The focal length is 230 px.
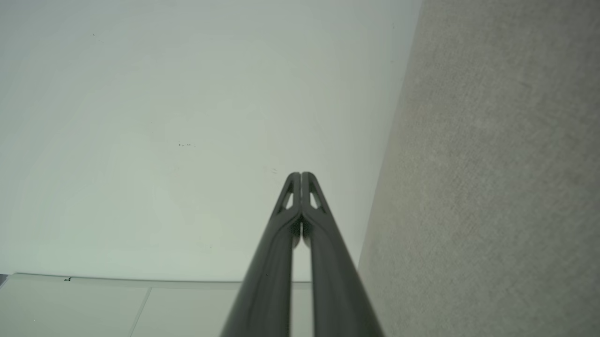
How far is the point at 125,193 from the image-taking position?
25.51 inches

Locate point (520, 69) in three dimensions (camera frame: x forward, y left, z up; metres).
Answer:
(0.140, -0.143, 0.063)

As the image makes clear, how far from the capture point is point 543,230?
12.6cm

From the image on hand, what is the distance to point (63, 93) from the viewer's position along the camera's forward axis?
51.4cm

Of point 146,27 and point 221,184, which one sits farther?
point 221,184

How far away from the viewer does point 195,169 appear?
617mm

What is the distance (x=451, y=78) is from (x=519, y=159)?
4.08 inches

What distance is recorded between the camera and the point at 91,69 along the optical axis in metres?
0.493

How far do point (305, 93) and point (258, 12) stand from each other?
0.190 m

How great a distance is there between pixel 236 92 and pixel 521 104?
499 mm

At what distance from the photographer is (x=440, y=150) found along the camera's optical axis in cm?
22.5

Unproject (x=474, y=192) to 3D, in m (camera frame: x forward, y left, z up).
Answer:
(0.179, -0.141, -0.021)

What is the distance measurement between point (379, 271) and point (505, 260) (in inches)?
11.18

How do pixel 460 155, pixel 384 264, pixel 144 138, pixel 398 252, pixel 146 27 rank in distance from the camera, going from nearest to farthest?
pixel 460 155 → pixel 398 252 → pixel 384 264 → pixel 146 27 → pixel 144 138

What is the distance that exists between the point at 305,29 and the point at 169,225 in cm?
67.7

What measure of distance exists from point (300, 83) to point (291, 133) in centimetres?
12.0

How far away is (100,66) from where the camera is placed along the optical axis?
1.612ft

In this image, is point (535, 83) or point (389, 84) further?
point (389, 84)

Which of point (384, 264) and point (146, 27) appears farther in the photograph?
point (146, 27)

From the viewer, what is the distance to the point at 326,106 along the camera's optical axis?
54.7cm

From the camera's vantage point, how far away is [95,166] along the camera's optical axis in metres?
0.605

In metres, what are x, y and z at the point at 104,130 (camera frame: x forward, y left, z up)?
(0.558, 0.488, 0.090)

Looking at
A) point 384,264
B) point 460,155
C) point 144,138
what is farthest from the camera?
point 144,138
